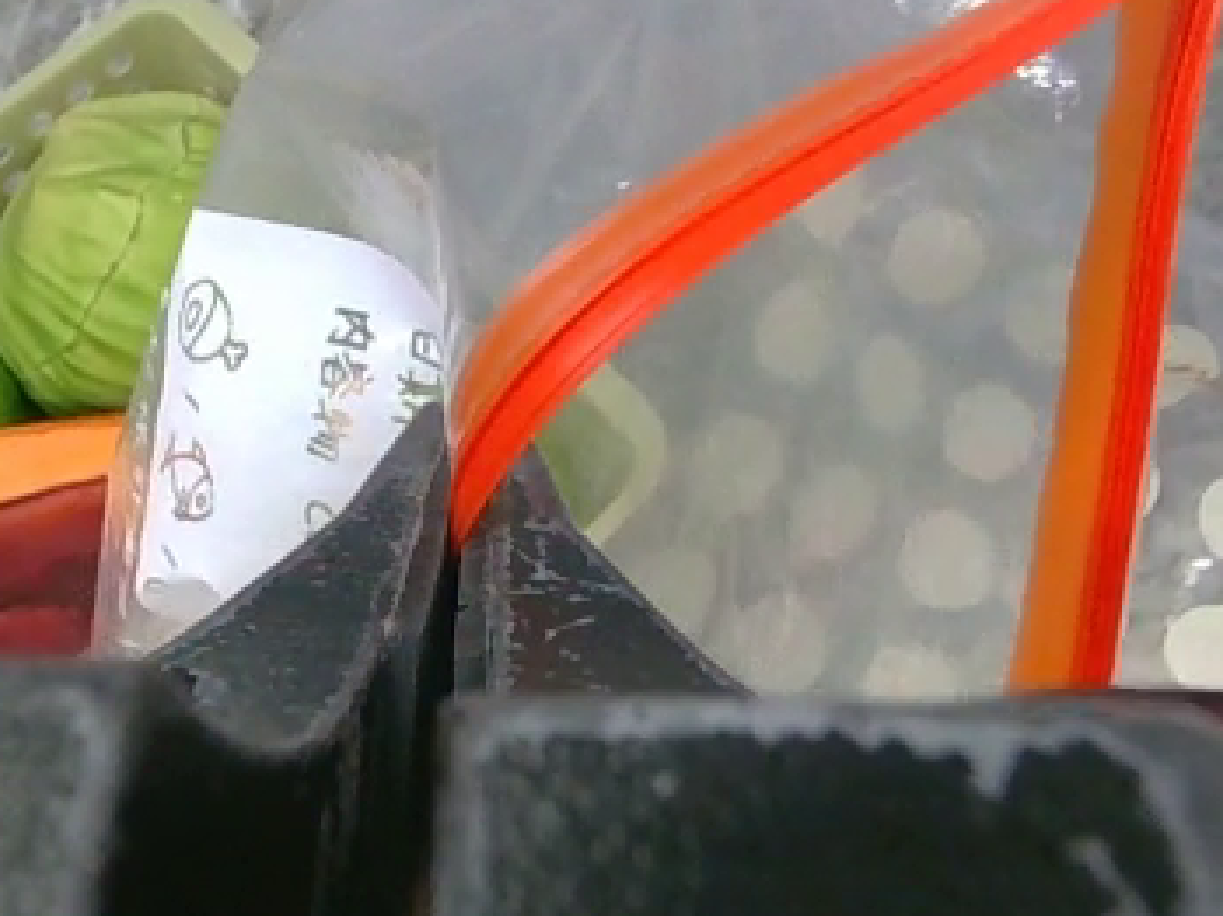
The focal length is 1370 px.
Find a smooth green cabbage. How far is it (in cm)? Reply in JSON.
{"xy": [89, 242], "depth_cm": 35.3}
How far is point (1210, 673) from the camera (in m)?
0.403
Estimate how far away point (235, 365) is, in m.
0.163
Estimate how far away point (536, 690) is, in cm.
8.0
